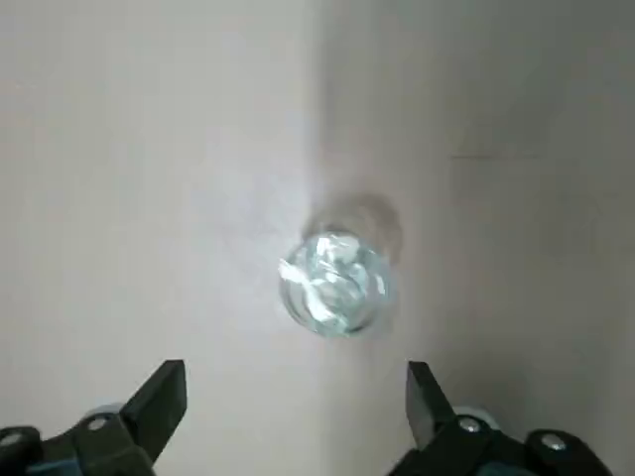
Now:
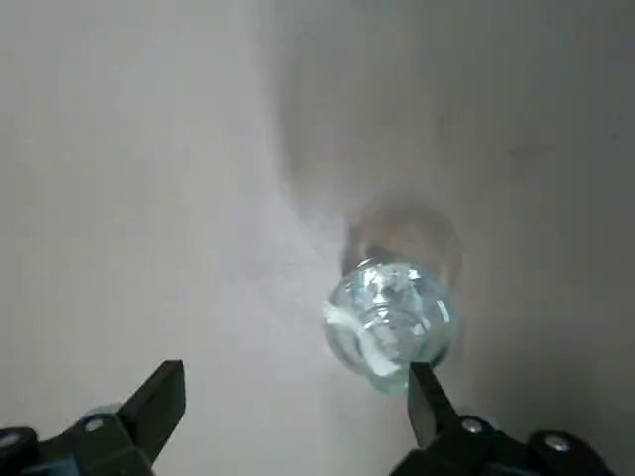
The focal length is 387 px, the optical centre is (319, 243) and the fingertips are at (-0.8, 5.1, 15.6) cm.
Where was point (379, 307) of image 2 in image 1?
[327, 271]
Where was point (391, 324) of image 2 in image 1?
[334, 284]
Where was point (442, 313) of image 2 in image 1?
[378, 284]
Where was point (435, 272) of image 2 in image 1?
[379, 251]
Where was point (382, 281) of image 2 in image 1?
[333, 250]
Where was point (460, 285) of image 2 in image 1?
[400, 264]
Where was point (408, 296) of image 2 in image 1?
[353, 265]
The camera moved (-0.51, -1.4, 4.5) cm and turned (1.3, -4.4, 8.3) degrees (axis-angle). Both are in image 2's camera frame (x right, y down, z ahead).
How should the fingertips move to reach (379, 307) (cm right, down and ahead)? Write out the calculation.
Same point in image 1: (327, 271)
Lens distortion: small
Corrected for the turn = (327, 271) rotated by (-1.3, 4.4, -8.3) degrees = (361, 276)
Shift in y = 276 - 307 = -31 px
Pixels from centre = 276 - 243 = 33 px
Depth = (focal length × move down - pixels from centre × move ahead) / shift = (387 × (-1.4) - 33 × 4.5) / (-31) = (-541.8 - 148.5) / (-31) = -690.3 / (-31) = 22.3 cm
Right of the camera = (x - centre x) × depth / focal length = (379 - 319) × 22.3 / 387 = 3.5 cm
Down from the camera = (y - centre y) × depth / focal length = (307 - 243) × 22.3 / 387 = 3.7 cm
Offset = (right, down, depth) - fingertips = (3.5, 3.7, 22.3) - (-0.8, 5.1, 15.6) = (4.3, -1.4, 6.7) cm
Would the fingertips close on that exact spot? no
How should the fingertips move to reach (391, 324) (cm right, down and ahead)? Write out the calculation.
Same point in image 1: (334, 284)
Lens distortion: small
Corrected for the turn = (334, 284) rotated by (-1.3, 4.4, -8.3) degrees = (370, 288)
Shift in y = 288 - 324 = -36 px
Pixels from centre = 288 - 243 = 45 px
Depth = (focal length × move down - pixels from centre × move ahead) / shift = (387 × (-1.4) - 45 × 4.5) / (-36) = (-541.8 - 202.5) / (-36) = -744.3 / (-36) = 20.7 cm
Right of the camera = (x - centre x) × depth / focal length = (391 - 319) × 20.7 / 387 = 3.9 cm
Down from the camera = (y - centre y) × depth / focal length = (324 - 243) × 20.7 / 387 = 4.3 cm
Offset = (right, down, depth) - fingertips = (3.9, 4.3, 20.7) - (-0.8, 5.1, 15.6) = (4.7, -0.8, 5.1) cm
Would the fingertips close on that exact spot? no
